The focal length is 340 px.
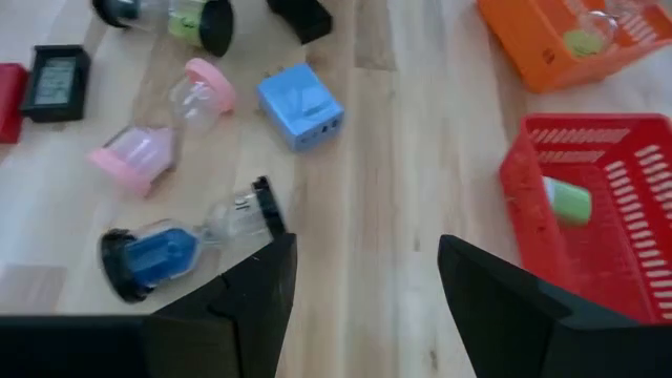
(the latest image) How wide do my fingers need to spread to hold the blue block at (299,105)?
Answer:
0.048 m
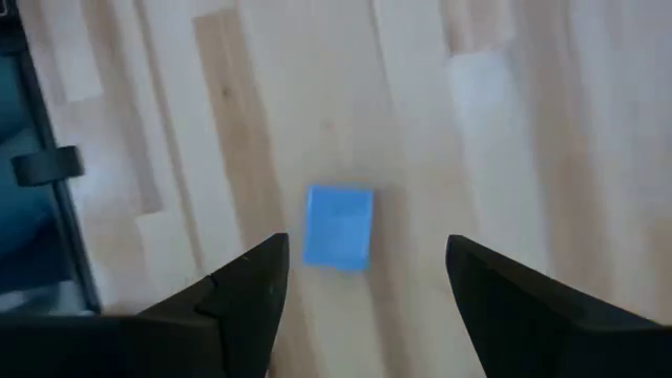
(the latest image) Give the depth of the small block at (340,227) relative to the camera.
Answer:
0.229 m
